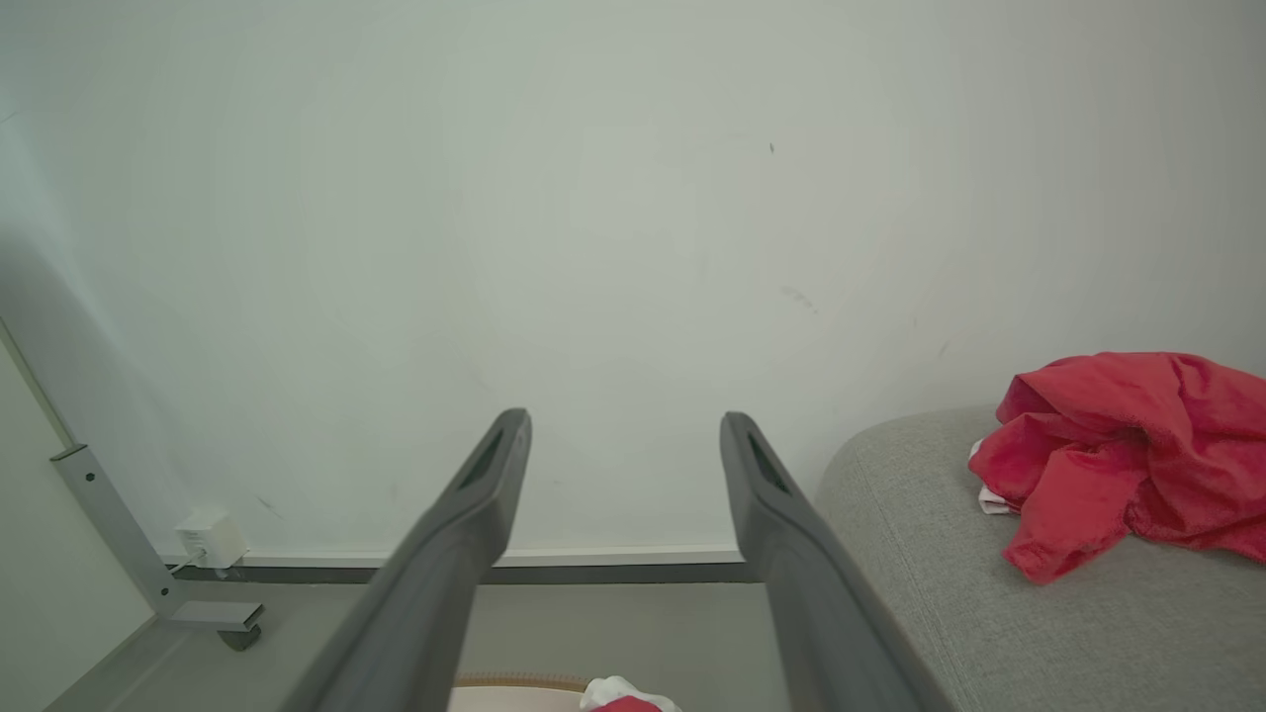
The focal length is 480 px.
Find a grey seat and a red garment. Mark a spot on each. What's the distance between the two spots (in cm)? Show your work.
Grey seat: at (1135, 636), depth ≈ 21.5 cm
Red garment: at (1123, 453), depth ≈ 25.9 cm
Gap in the image plane ≈ 9.2 cm
Depth gap = 25.9 - 21.5 = 4.4 cm
Total distance = √(gap in the image plane² + depth gap²) = √(9.2² + 4.4²) = 10.2 cm
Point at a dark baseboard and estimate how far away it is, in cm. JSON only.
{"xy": [657, 572], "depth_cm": 76.4}
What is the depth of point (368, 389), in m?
0.71
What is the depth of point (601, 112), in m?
0.51
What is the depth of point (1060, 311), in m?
0.52
